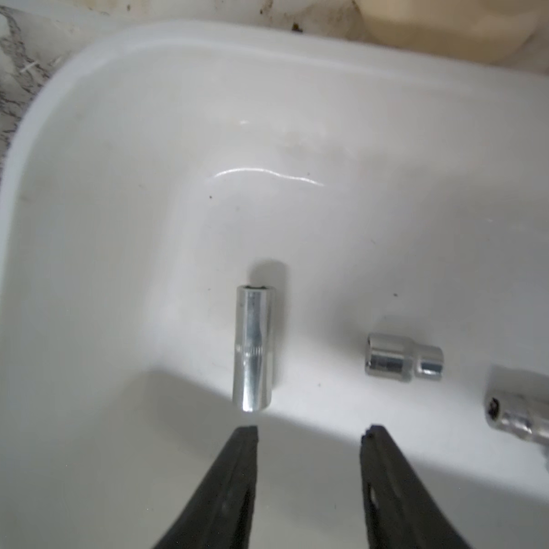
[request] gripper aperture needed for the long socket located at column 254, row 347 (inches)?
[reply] 0.7
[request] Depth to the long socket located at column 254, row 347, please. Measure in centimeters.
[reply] 13.6
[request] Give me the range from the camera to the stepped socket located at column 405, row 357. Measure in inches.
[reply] 4.7
